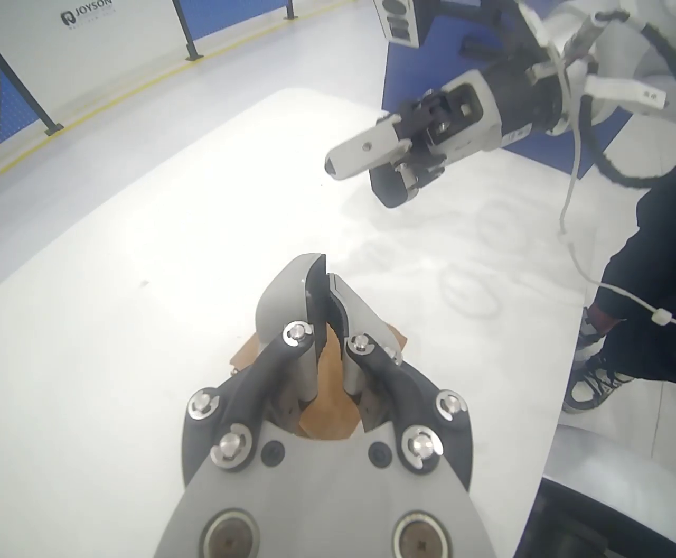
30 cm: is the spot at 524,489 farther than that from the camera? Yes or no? no
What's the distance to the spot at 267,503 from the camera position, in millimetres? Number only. 49
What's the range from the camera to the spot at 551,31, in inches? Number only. 5.2
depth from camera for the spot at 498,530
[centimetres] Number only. 16.4
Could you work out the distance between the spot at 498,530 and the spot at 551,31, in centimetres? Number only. 33.4
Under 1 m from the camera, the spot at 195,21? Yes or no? no
